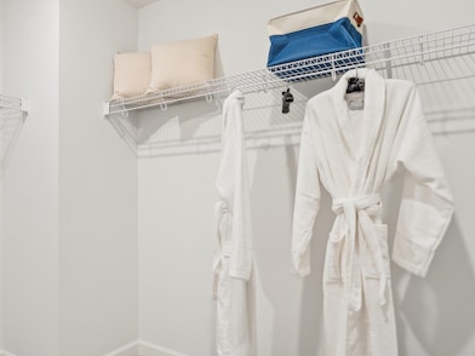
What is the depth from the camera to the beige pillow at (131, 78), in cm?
240.0
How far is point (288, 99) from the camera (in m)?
1.82
